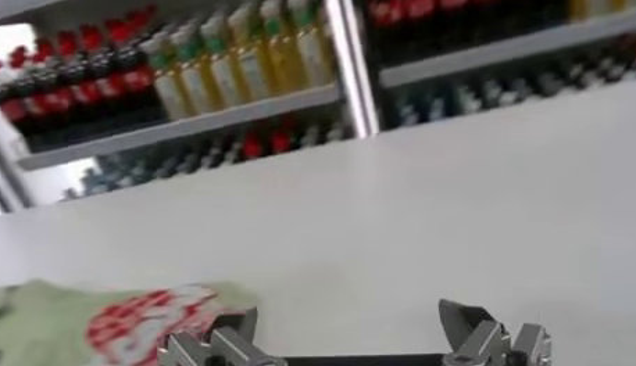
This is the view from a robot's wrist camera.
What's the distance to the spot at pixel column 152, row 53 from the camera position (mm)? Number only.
1108
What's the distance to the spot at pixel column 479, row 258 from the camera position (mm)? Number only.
353
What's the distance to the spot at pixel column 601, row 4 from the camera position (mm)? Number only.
995
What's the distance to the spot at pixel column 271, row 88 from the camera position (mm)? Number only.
1118
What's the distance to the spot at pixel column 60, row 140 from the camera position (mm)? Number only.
1209
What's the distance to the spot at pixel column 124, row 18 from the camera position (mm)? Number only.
1320
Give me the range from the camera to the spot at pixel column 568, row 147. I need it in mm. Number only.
479
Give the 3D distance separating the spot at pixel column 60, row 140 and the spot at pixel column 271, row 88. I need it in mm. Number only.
569
